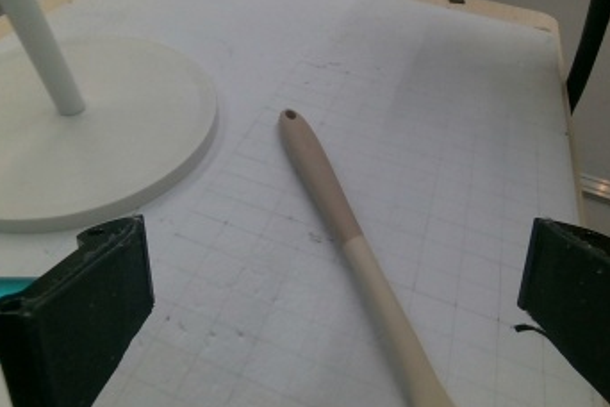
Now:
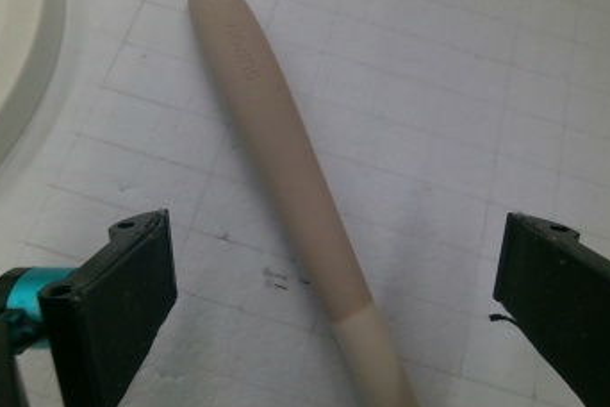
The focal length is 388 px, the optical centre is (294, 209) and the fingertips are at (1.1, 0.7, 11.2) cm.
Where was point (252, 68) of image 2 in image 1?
[309, 145]
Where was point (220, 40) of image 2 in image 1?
[295, 133]
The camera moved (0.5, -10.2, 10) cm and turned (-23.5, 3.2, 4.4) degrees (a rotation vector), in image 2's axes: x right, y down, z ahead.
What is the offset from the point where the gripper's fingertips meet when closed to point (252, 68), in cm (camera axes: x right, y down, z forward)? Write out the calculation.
Same point in image 1: (309, 145)
Lens distortion: small
Corrected for the turn = (309, 145) rotated by (23.5, -3.2, -4.4) degrees = (275, -42)
Shift in y = -42 - 68 = -110 px
Pixels from centre = -42 - 209 = -251 px
Depth = (focal length · move down - pixels from centre · move ahead) / shift = (388 · (-10.2) - (-251) · 10) / (-110) = (-3957.6 - (-2510)) / (-110) = -1447.6 / (-110) = 13.2 cm
Right of the camera = (x - centre x) · depth / focal length = (252 - 294) · 13.2 / 388 = -1.4 cm
Down from the camera = (y - centre y) · depth / focal length = (68 - 209) · 13.2 / 388 = -4.8 cm
From the fingertips = (right, down, depth) - fingertips = (-1.4, -4.8, 13.2) - (1.1, 0.7, 11.2) = (-2.5, -5.5, 2.0) cm
Would closing now pinch that exact spot? no
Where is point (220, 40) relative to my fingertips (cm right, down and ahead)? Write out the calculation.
Same point in image 1: (295, 133)
Lens distortion: small
Corrected for the turn = (295, 133) rotated by (23.5, -3.2, -4.4) degrees = (257, -58)
Shift in y = -58 - 40 = -98 px
Pixels from centre = -58 - 209 = -267 px
Depth = (focal length · move down - pixels from centre · move ahead) / shift = (388 · (-10.2) - (-267) · 10) / (-98) = (-3957.6 - (-2670)) / (-98) = -1287.6 / (-98) = 13.1 cm
Right of the camera = (x - centre x) · depth / focal length = (220 - 294) · 13.1 / 388 = -2.5 cm
Down from the camera = (y - centre y) · depth / focal length = (40 - 209) · 13.1 / 388 = -5.7 cm
From the fingertips = (right, down, depth) - fingertips = (-2.5, -5.7, 13.1) - (1.1, 0.7, 11.2) = (-3.6, -6.4, 1.9) cm
Would closing now pinch that exact spot? no
